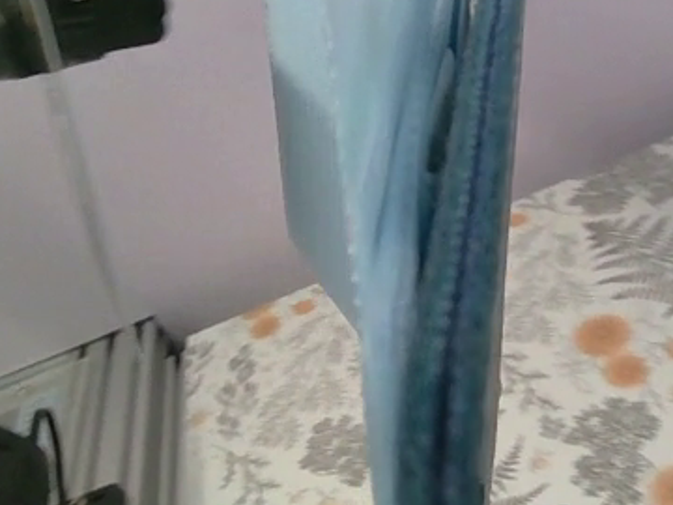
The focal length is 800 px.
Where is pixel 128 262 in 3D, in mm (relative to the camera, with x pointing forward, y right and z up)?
(768, -190, -10)

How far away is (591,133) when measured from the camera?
750mm

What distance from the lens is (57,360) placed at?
0.807 m

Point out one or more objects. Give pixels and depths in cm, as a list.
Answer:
- holder [455, 292]: 6.9 cm

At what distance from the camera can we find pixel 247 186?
74.0 cm

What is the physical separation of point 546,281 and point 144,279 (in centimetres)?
37.9

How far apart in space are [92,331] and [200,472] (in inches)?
9.82

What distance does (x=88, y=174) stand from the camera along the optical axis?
71.7cm

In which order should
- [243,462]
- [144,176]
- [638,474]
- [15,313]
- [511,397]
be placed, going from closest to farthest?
[638,474], [511,397], [243,462], [144,176], [15,313]

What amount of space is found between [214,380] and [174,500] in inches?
4.69

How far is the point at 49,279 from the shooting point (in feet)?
2.520

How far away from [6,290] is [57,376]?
92 millimetres

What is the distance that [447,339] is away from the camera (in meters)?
0.068

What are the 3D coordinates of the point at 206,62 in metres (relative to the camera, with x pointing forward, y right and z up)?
(0.676, -0.104, 0.155)

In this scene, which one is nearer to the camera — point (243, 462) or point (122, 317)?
point (243, 462)

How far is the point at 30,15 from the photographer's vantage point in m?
0.205

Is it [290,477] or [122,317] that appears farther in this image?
[122,317]

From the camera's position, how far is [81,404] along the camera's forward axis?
2.401 ft
